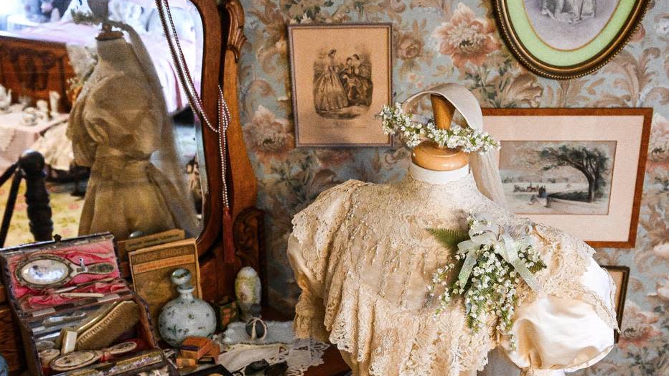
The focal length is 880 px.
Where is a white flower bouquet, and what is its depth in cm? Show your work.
Location: (485, 273)
Endpoints: (469, 218), (512, 346)
Apparent size = sqrt((512 - 469)**2 + (346 - 218)**2) = 135 px
True size ~ 21.3 cm
Distance from the camera = focal length * true size / apparent size = 880 * 21.3 / 135 = 138.8 cm
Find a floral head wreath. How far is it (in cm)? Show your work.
Location: (433, 132)
Endpoints: (376, 115), (497, 147)
Apparent size = sqrt((497 - 376)**2 + (147 - 115)**2) = 125 px
True size ~ 20.1 cm
Distance from the camera = focal length * true size / apparent size = 880 * 20.1 / 125 = 141.5 cm
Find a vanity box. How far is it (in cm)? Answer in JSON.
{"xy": [80, 322], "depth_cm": 170.6}
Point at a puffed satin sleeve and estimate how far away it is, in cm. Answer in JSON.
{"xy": [560, 334], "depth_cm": 138.3}
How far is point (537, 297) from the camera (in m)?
1.383
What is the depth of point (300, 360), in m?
1.827
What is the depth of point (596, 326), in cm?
137.7
